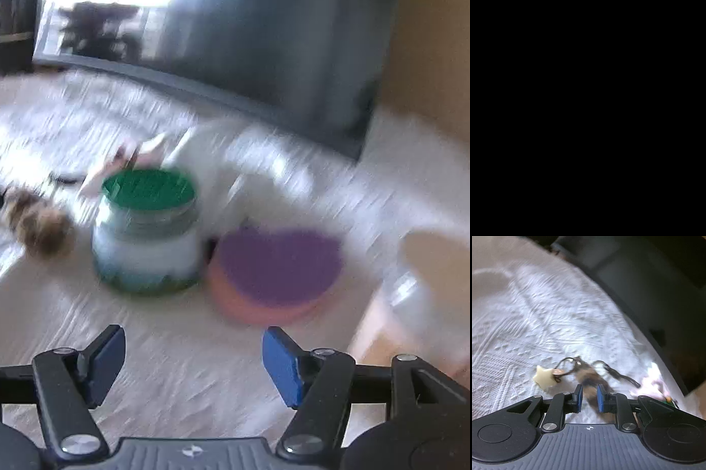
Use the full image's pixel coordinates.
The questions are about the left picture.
The tan wood-grain wall seen at (441, 29) is at a depth of 13 inches.
From where the picture was taken, the large black monitor seen at (238, 19) is about 14 inches away.
When the surface at (302, 12) and the surface at (383, 183) are compared by camera distance, the farther is the surface at (383, 183).
The z-distance from the camera to the surface at (327, 91) is 12 inches.
Depth-wise, the surface at (8, 59) exceeds the surface at (325, 123) by 14 inches.
Along the camera's viewing axis, the surface at (247, 252) is 11 inches out.
In camera coordinates, the surface at (314, 32) has a depth of 12 inches.
